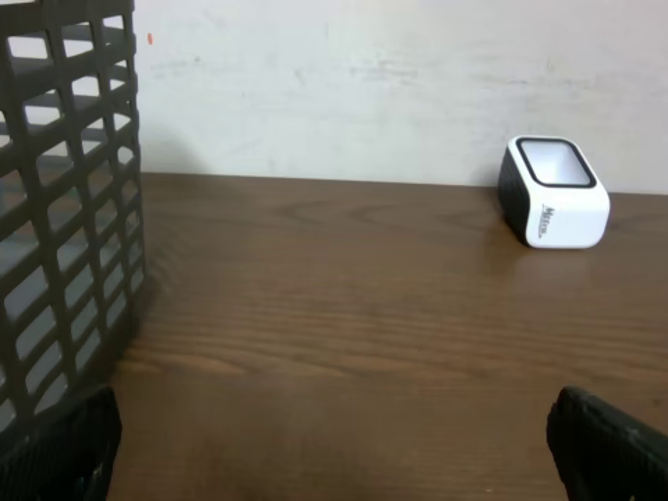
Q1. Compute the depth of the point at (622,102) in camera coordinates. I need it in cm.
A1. That's 55.0 centimeters.

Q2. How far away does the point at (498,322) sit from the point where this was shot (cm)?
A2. Depth: 37.5 centimeters.

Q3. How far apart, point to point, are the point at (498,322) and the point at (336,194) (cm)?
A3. They're about 26.3 centimeters apart.

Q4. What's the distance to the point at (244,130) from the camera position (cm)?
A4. I'd say 56.0 centimeters.

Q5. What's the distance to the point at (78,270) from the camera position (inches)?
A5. Roughly 9.0 inches from the viewpoint.

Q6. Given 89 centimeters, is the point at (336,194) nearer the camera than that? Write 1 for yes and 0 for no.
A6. 1

